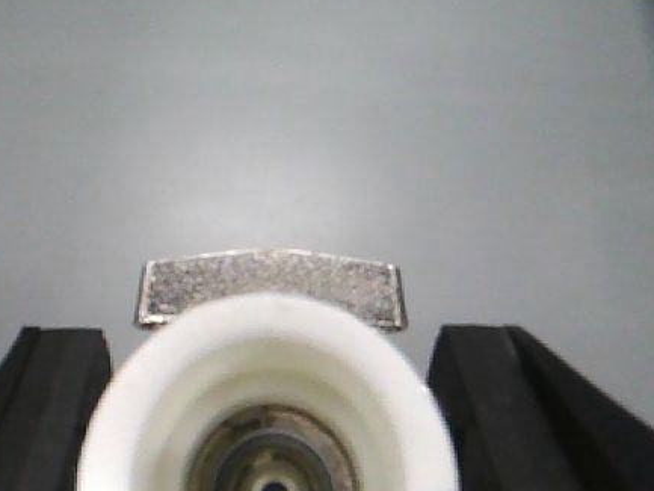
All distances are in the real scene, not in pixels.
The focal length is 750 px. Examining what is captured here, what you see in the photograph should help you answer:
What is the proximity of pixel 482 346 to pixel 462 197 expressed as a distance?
1276 mm

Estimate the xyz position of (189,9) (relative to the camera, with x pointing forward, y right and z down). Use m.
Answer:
(1.524, -0.288, -0.496)

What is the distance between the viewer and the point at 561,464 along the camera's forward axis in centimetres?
9.5

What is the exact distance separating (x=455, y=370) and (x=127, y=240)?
114.4 centimetres

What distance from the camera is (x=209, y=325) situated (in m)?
0.11

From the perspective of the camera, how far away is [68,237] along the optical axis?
1.19m

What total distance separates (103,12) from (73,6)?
63 millimetres

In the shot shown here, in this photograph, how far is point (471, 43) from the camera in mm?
1576

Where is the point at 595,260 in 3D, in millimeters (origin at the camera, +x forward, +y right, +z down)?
(1333, 458, 23)

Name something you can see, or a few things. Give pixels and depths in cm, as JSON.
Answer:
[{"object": "valve", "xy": [268, 392], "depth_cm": 11.6}]

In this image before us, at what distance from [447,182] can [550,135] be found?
0.891ft

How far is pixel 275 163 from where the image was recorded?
132.7 cm

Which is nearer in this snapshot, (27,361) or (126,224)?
(27,361)

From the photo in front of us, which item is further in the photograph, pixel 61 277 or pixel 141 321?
pixel 61 277

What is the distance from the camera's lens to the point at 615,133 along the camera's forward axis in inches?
59.28

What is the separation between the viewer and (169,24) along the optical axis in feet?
4.93

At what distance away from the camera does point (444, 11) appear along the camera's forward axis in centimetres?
159.7

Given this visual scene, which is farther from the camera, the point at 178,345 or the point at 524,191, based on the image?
the point at 524,191
